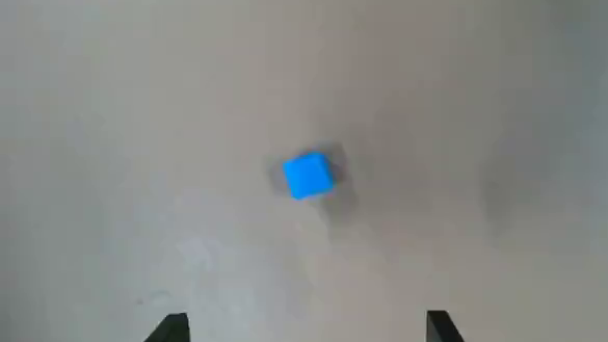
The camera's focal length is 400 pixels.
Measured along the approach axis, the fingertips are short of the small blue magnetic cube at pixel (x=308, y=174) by 5.5 centimetres.
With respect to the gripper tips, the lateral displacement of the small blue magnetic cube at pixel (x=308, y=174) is 0.5 centimetres left.
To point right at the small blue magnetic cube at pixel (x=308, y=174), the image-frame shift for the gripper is up.
